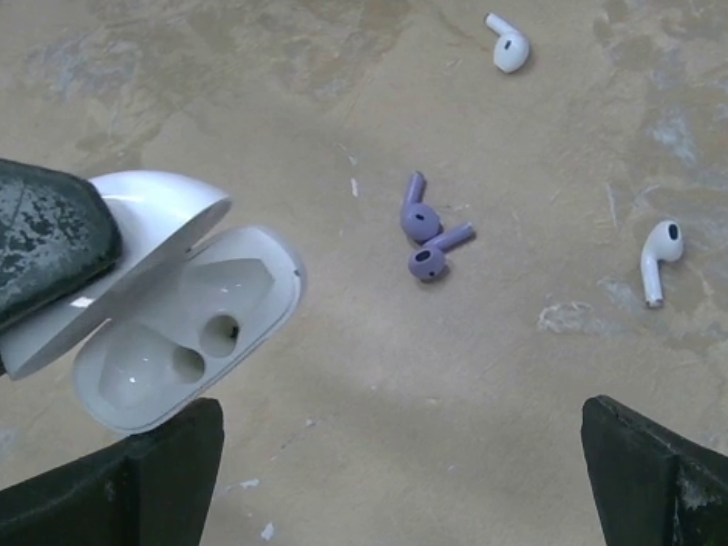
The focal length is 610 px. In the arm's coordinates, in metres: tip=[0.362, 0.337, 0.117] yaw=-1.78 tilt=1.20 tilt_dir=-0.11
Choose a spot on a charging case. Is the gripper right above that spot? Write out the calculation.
Charging case: pixel (187, 331)
Where the gripper would land: (466, 455)
Gap right in the image: about -0.025 m
Gap up in the image: about 0.006 m
Image right, in the arm's axes = (cos(yaw), sin(yaw)) = (cos(-1.78), sin(-1.78)) = (-0.208, -0.978)
Image up, in the arm's axes = (-sin(yaw), cos(yaw)) = (0.978, -0.208)
Move = gap right * image right + gap up * image up = -0.025 * (-0.208, -0.978) + 0.006 * (0.978, -0.208) = (0.011, 0.023) m
Goal = tip + move = (0.362, 0.337) + (0.011, 0.023) = (0.373, 0.360) m
Distance to move = sqrt(0.011^2 + 0.023^2) = 0.025 m
Lined up (within 0.02 m)? 0.025 >= 0.02, so no
